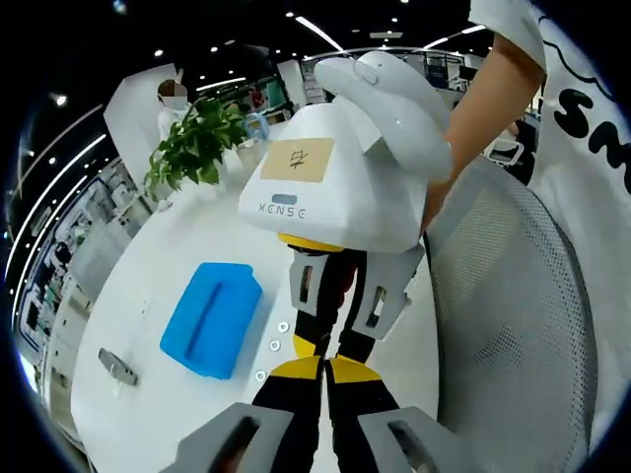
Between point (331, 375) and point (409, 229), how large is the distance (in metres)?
0.075

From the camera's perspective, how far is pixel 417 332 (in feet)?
0.735

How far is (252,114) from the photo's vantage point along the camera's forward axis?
56.9 centimetres

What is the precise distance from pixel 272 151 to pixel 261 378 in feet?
0.845

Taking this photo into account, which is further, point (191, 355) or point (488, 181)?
point (191, 355)

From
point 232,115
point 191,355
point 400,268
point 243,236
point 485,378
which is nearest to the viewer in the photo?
point 400,268

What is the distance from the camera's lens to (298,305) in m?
0.146

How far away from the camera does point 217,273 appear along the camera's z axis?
1.084 ft

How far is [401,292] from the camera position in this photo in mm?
112

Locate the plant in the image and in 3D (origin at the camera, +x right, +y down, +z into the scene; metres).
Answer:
(192, 148), at (-0.358, -0.285, 0.415)

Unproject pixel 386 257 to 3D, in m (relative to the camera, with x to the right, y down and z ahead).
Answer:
(0.033, 0.001, 0.113)

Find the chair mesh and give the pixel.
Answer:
[513, 326]

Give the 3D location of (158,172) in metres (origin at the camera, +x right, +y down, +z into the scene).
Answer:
(-0.511, -0.250, 0.438)

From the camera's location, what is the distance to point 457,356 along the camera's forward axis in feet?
0.631

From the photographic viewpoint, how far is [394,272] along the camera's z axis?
0.112 metres

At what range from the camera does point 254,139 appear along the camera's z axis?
0.510 meters

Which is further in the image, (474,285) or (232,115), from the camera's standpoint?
(232,115)

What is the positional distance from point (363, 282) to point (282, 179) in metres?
0.081

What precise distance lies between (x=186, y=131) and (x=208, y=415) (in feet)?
2.155
